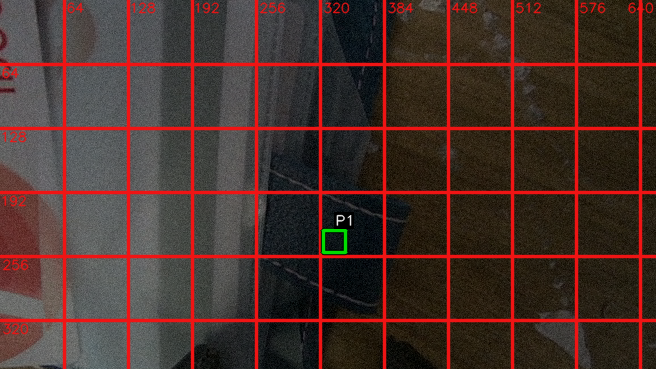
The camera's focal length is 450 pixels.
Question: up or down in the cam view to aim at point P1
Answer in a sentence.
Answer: For the jaws to point directly at point P1, the camera frame direction is up.

